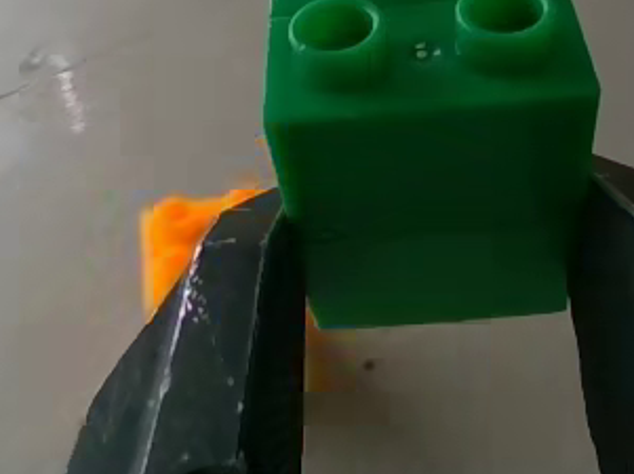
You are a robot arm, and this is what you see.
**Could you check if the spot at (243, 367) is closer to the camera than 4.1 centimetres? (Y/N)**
N.

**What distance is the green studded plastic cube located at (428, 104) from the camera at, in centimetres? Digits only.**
7.9

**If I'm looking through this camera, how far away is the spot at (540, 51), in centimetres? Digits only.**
7.9

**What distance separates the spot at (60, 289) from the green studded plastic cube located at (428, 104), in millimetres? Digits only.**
159

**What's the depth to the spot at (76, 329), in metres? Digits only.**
0.205

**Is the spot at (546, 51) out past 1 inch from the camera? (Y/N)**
Y.

